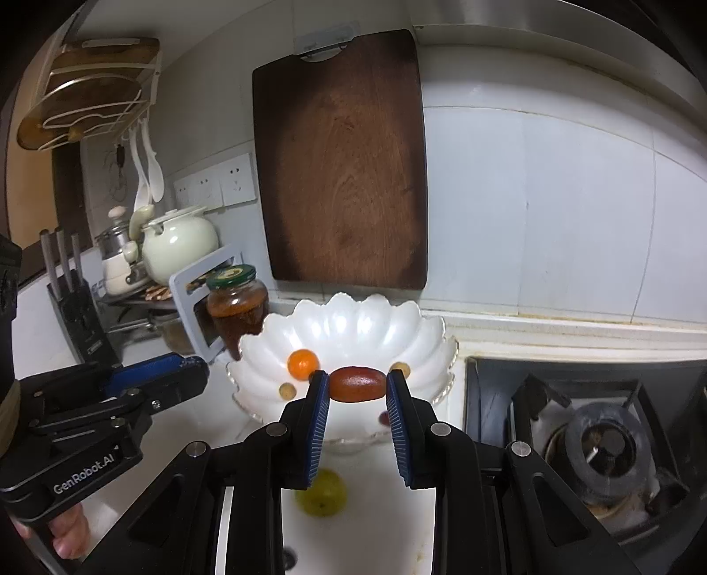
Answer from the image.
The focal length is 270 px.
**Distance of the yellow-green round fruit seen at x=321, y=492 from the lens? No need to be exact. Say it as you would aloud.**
Seven inches

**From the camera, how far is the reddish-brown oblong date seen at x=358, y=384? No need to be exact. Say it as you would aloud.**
Five inches

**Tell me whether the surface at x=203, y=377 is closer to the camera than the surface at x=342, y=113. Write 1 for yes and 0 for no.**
1

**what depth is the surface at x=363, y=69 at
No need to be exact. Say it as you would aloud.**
Ten inches

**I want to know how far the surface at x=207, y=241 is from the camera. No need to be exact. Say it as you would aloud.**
Seventeen inches

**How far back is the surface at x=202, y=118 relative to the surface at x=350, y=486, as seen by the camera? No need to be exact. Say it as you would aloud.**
Seven inches

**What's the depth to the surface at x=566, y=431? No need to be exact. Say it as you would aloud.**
Seven inches

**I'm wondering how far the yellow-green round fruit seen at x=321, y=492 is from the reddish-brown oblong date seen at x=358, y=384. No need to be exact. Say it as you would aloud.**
Six inches

